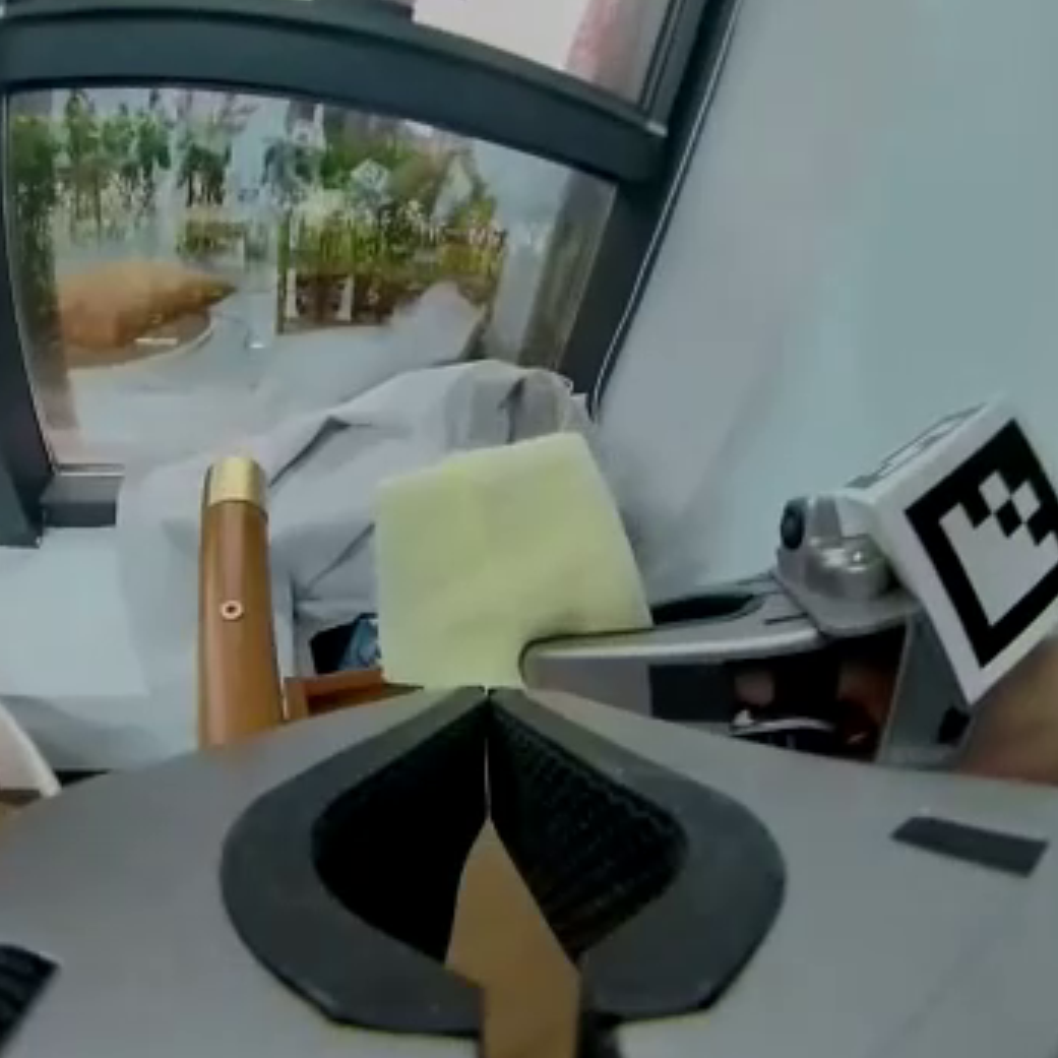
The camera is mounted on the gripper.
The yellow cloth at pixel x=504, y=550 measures 0.092 meters across.
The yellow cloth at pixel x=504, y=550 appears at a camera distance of 0.157 meters.
